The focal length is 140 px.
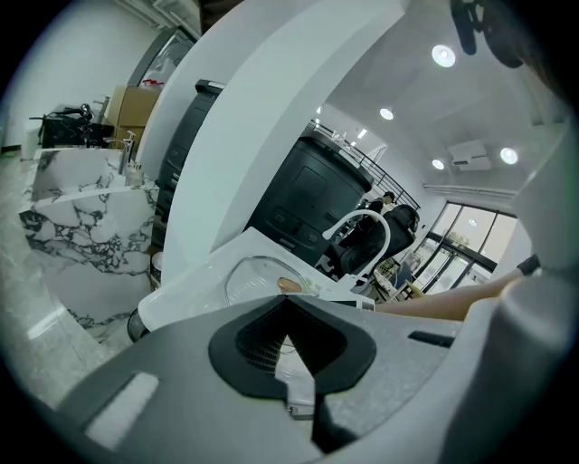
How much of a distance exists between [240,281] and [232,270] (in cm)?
3.6

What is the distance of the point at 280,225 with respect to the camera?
2.553ft

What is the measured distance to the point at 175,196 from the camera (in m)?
0.379

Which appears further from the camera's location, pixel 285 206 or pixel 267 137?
pixel 285 206

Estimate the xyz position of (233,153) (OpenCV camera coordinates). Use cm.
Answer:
(-14.1, -19.7, 31.7)

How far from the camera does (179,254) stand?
1.434 feet

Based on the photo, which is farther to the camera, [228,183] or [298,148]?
[298,148]

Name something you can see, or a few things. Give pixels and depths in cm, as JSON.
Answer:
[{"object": "lid", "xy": [258, 276], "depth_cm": 39.3}]

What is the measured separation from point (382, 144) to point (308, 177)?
6.534 metres

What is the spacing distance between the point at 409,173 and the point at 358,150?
2.618 m

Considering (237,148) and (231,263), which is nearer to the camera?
(237,148)

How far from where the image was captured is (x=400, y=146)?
427.6cm

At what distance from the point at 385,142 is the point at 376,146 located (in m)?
0.433

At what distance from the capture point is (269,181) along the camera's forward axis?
0.532 m

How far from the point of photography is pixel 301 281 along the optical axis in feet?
1.634

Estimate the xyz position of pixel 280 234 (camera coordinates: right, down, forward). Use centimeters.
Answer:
(-4.6, 3.1, 79.4)

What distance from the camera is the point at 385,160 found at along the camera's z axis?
4.873 meters

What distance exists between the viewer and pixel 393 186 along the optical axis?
5.212 metres
